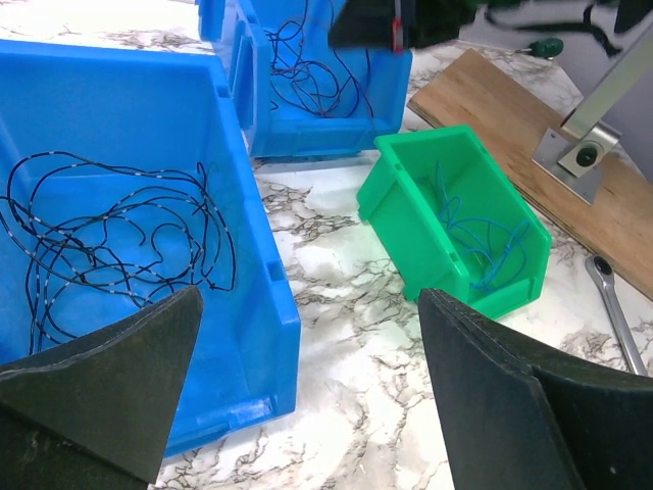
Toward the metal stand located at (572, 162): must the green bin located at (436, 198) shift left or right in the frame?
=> Right
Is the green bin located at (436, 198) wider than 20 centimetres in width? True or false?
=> False
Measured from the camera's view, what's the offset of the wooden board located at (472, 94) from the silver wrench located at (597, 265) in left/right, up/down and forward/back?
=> 11.7 centimetres left, 24.0 centimetres up and 9.0 centimetres forward
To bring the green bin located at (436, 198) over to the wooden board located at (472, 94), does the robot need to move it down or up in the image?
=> Up
